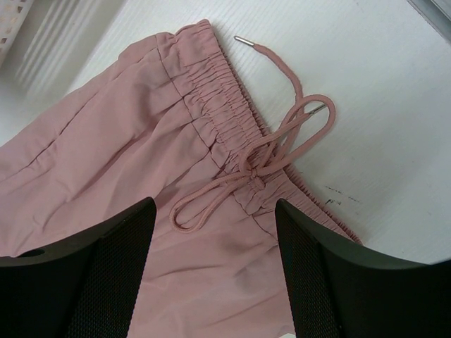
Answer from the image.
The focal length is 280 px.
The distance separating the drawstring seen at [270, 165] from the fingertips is 9 cm.
